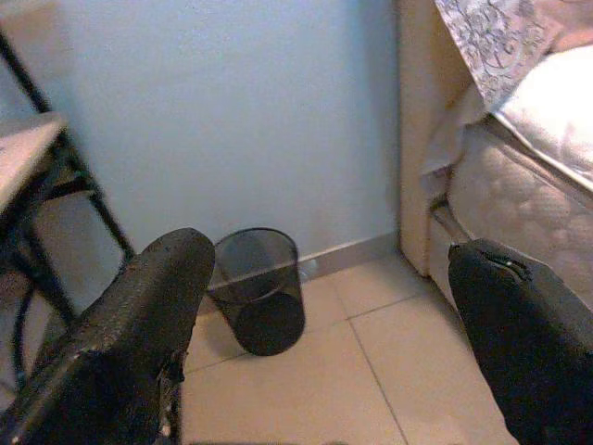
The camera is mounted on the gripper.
Input: please estimate depth for the surface at (147,72)
(Unit: centimeters) Leave out the unit.
Output: 69.9
Input: How far does the surface at (358,92) lie from the point of view of this shot? (Unit: centimeters) Leave out the unit.
Output: 82.5
Input: Work out how far the surface at (562,103) is from the camera's viewpoint. (Unit: centimeters) Leave out the unit.
Output: 58.7
Input: From where the camera sits, does the surface at (278,301) lie nearer than the surface at (470,335)?
Output: no
